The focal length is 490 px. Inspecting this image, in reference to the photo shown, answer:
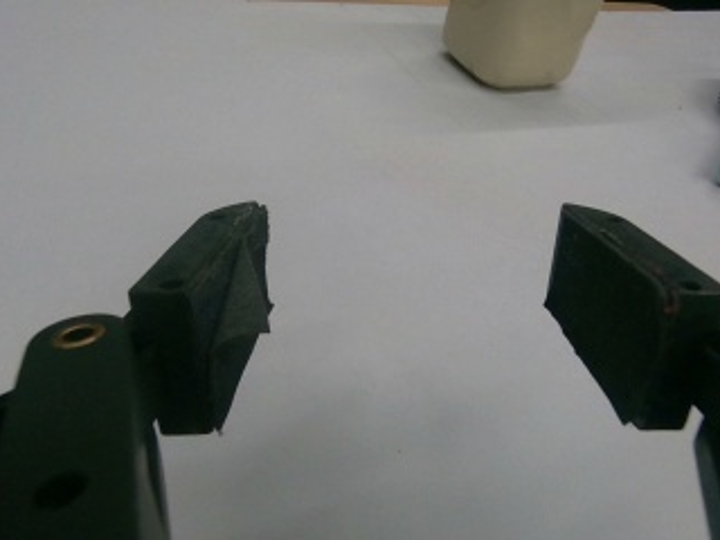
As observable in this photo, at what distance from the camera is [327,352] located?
166 mm

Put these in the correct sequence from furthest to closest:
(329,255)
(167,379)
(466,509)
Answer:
(329,255), (466,509), (167,379)

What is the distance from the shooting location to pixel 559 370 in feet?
0.564

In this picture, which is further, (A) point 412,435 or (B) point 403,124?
(B) point 403,124

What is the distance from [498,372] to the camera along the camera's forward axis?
0.553ft

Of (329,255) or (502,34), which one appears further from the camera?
(502,34)

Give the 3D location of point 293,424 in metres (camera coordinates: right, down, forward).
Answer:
(-0.020, 0.046, 0.147)

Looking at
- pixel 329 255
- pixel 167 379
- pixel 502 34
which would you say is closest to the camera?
pixel 167 379

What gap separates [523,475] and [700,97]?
391 millimetres

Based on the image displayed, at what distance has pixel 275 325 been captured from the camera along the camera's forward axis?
172 millimetres

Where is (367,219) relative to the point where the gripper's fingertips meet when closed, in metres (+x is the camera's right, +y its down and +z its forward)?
(-0.007, -0.018, 0.112)

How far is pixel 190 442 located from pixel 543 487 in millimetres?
103

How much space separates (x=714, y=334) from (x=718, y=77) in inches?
18.97

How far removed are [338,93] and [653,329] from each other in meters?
0.265

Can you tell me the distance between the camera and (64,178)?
0.214 m

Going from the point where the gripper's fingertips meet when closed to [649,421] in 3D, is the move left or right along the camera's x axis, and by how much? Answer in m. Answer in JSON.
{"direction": "right", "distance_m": 0.038}

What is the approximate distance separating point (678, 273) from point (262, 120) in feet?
0.767

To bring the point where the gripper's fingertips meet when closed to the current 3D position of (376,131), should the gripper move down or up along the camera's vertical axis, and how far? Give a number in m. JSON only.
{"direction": "up", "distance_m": 0.074}

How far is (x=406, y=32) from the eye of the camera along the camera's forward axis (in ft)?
1.305

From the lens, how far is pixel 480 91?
0.335 meters

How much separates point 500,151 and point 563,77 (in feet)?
0.380

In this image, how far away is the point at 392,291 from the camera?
19.0cm

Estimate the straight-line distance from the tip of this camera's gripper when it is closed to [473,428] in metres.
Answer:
0.075

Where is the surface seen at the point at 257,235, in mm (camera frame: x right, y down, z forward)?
(-22, -7, 105)

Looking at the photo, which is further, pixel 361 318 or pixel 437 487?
pixel 361 318

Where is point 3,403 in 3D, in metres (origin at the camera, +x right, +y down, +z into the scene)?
(-0.049, 0.018, 0.070)

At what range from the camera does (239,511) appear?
128 mm
